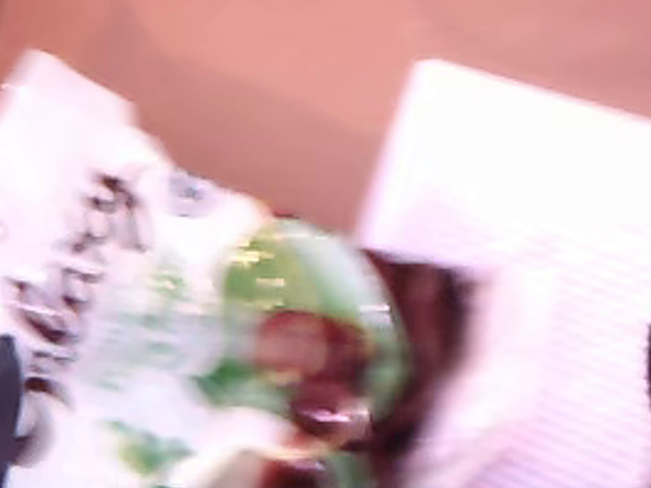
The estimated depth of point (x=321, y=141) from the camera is 29 centimeters.
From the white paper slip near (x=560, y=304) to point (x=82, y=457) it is 12 centimeters.
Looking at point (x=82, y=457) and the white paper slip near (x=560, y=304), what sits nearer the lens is point (x=82, y=457).
